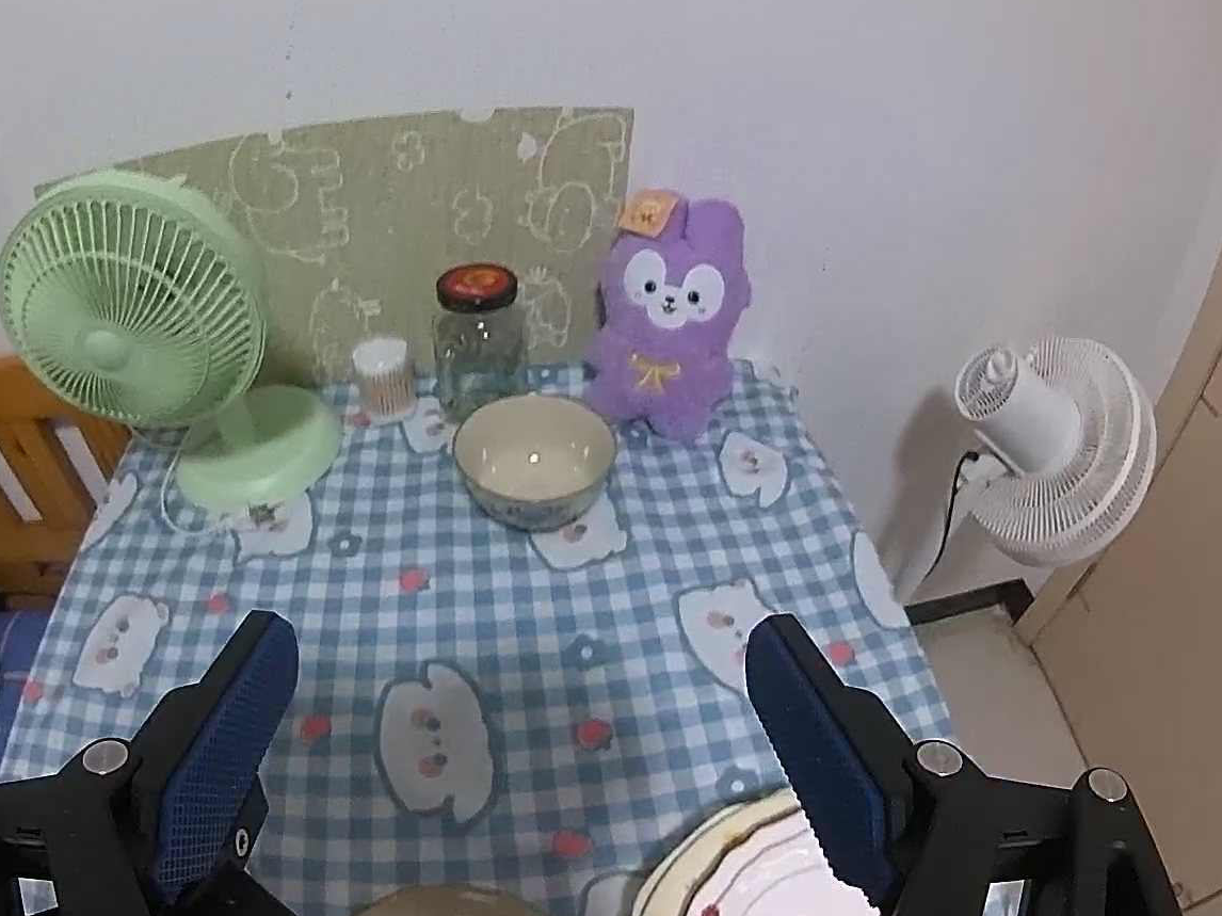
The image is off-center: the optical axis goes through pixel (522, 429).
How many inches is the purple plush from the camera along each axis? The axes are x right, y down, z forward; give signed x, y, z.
(5.3, -5.2, 21.6)
